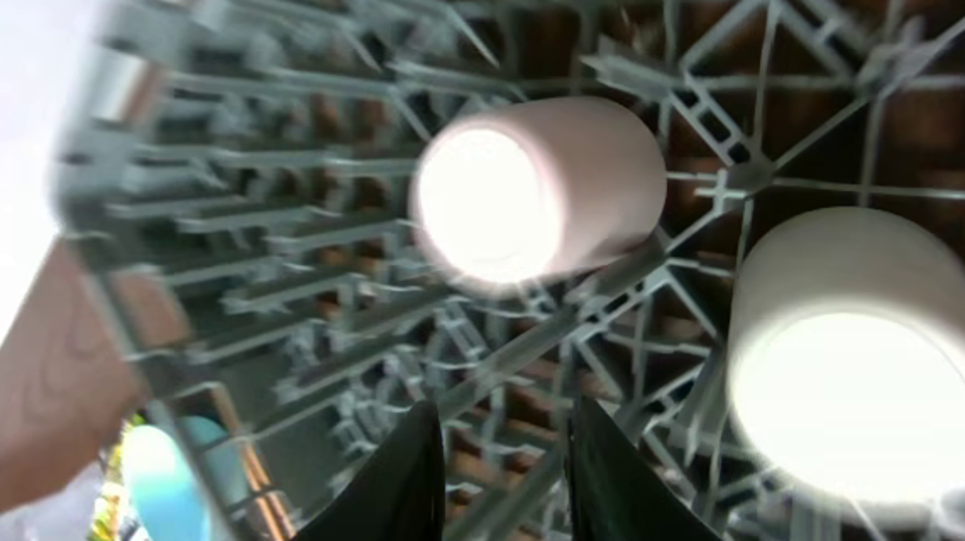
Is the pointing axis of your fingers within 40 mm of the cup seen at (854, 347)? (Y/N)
N
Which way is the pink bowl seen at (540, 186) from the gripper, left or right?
That's right.
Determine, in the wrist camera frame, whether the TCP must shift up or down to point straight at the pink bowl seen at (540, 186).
Up from the camera's view.
